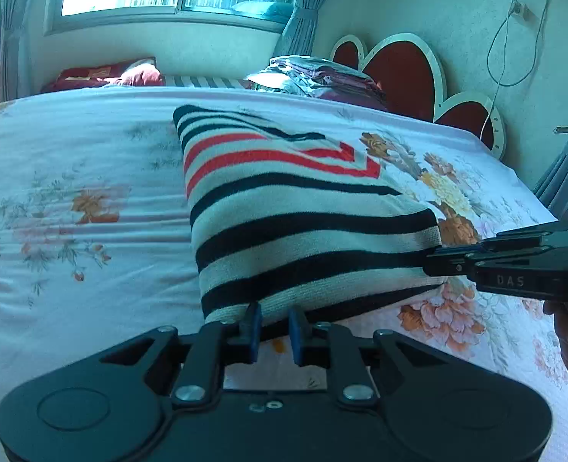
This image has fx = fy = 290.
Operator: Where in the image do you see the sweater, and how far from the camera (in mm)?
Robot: [301, 229], 191 millimetres
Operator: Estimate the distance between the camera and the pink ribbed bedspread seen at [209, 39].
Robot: I don't see a pink ribbed bedspread.
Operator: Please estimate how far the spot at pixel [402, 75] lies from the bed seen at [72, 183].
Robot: approx. 1636 millimetres
